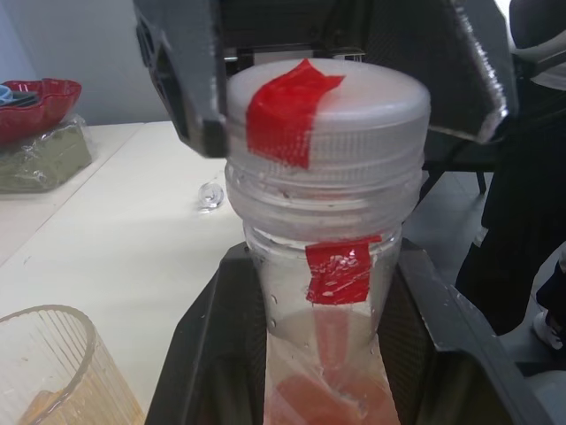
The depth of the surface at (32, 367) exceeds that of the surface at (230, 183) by 10 centimeters.
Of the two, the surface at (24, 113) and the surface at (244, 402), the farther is the surface at (24, 113).
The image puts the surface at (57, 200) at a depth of 44 centimeters.
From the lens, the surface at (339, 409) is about 8 centimeters away.
